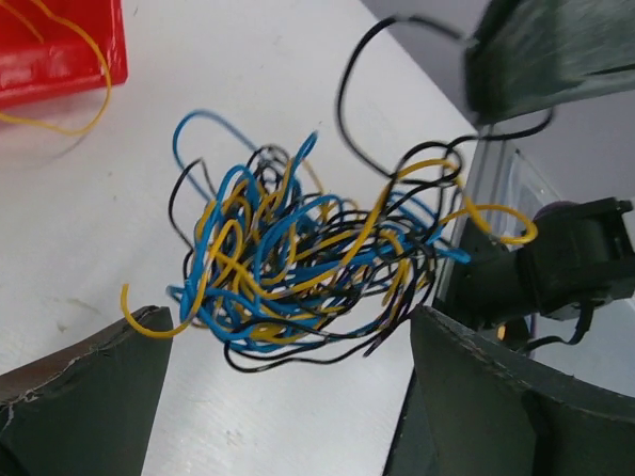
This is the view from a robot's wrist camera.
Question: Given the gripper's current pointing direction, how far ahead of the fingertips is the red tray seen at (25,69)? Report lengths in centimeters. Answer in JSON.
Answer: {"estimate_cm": 15}

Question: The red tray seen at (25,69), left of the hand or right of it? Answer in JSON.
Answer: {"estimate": "left"}

